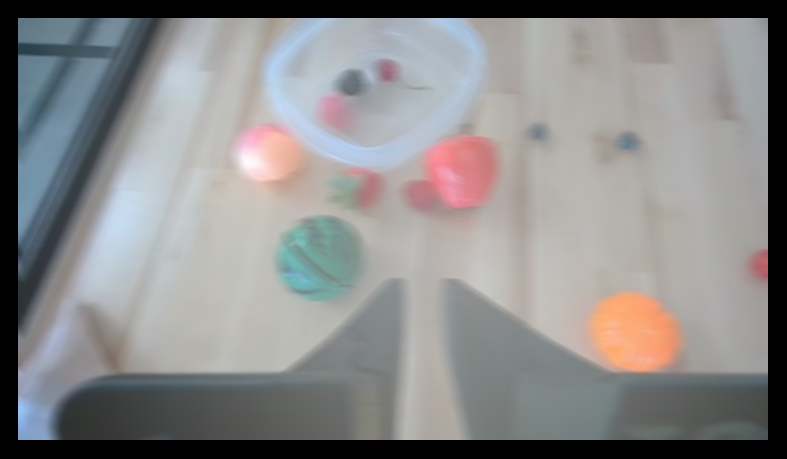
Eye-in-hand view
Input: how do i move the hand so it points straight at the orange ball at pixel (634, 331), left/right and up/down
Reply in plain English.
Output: Pointing the fingers straight at the orange ball at pixel (634, 331) calls for a shift of 0.144 m right and 0.087 m down.
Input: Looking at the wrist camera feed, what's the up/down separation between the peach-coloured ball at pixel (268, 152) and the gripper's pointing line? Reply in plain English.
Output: Seen from the wrist camera, the peach-coloured ball at pixel (268, 152) sits off the gripper axis vertically, at 0.012 m up.
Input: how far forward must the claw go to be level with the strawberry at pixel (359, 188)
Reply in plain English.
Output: Moving straight along its axis, the tool tip reaches the level of the strawberry at pixel (359, 188) after 0.202 m.
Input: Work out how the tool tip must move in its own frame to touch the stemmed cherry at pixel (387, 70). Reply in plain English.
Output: In gripper coordinates, the offset from the fingertips to the stemmed cherry at pixel (387, 70) is 0.019 m left, 0.078 m up and 0.297 m forward.
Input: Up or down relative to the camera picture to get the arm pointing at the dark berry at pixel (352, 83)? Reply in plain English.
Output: To point straight at the dark berry at pixel (352, 83), the robot's hand shifts in its camera picture up.
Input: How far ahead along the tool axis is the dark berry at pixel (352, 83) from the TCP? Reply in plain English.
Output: In the gripper's forward direction, the gap from the tips to the dark berry at pixel (352, 83) measures 0.282 m.
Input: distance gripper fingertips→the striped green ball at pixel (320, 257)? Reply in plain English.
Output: The separation between the fingertips and the striped green ball at pixel (320, 257) measures 0.153 m.
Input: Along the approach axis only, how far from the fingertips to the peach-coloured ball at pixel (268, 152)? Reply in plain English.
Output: The along-axis distance from the fingertips to the peach-coloured ball at pixel (268, 152) works out to 0.216 m.
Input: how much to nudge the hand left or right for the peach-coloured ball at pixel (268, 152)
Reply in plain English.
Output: The lateral offset of the peach-coloured ball at pixel (268, 152) from the gripper fingertips is 0.115 m left.
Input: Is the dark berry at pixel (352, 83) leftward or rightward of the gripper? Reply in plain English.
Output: Measured against the claw, the dark berry at pixel (352, 83) lies left.
